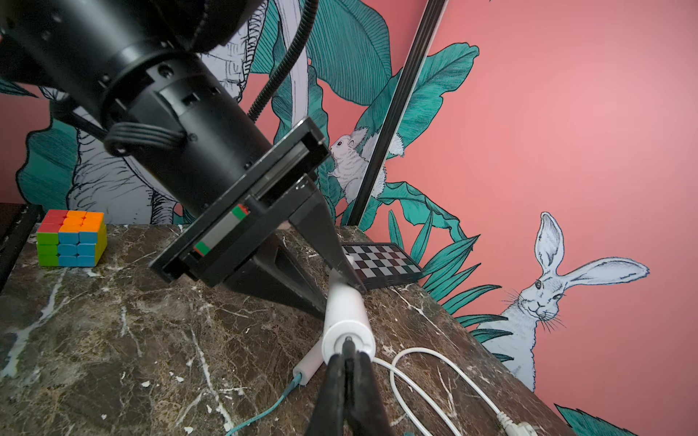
Of the small dark plug @ 348,341 and the colour cube @ 69,237, the lower depth value goes to the small dark plug.
Of point 381,246 and point 576,132, the lower depth value goes to point 576,132.
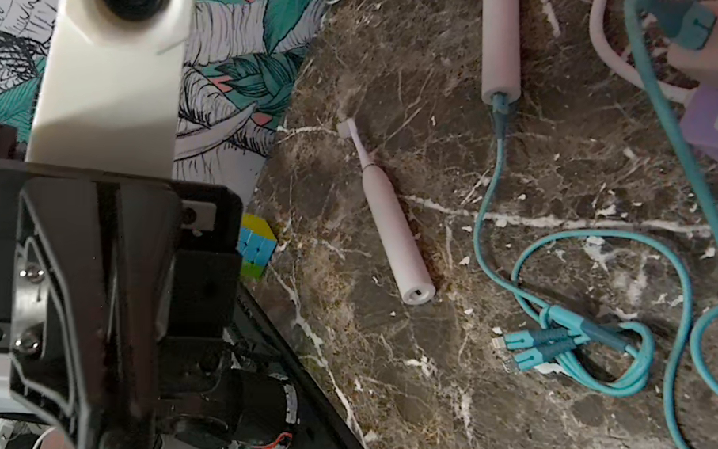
Of point 515,443 and point 74,435, the lower depth value goes to point 74,435.
Of point 289,224 and point 600,116, the lower depth value goes to point 600,116.
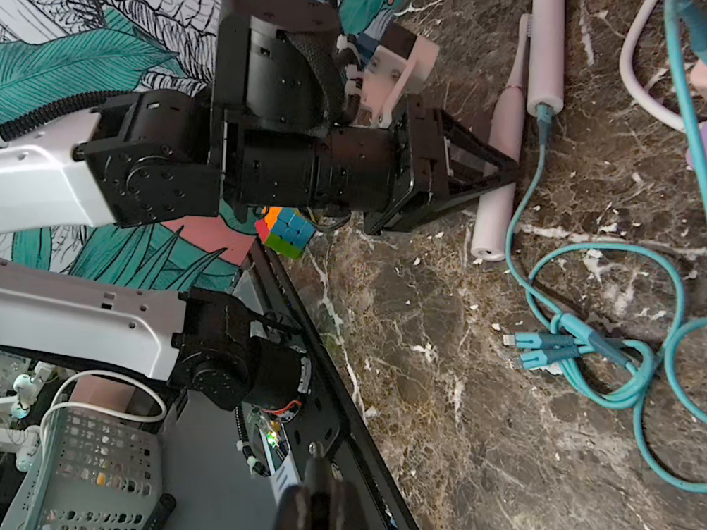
Of the colour cube @ 286,227 and point 36,190, the lower depth value goes to point 36,190.
Of point 131,525 and point 34,58, the lower depth value goes to point 34,58.
